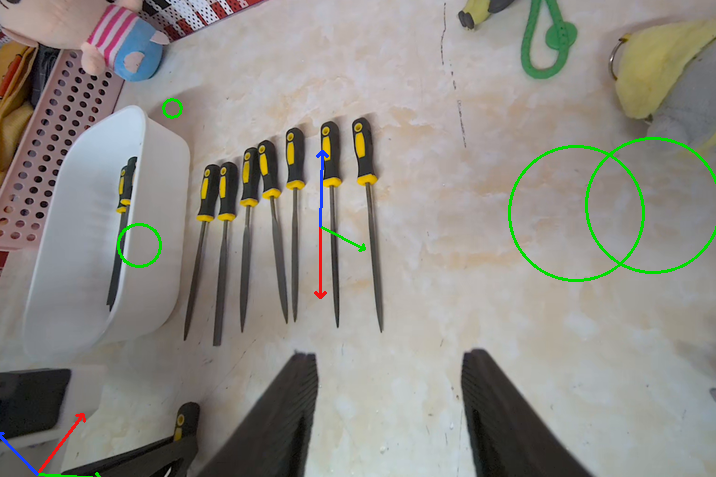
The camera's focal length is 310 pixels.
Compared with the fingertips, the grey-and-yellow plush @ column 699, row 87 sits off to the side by 16.3 cm right.
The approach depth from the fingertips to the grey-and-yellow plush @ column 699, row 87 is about 10.8 cm.
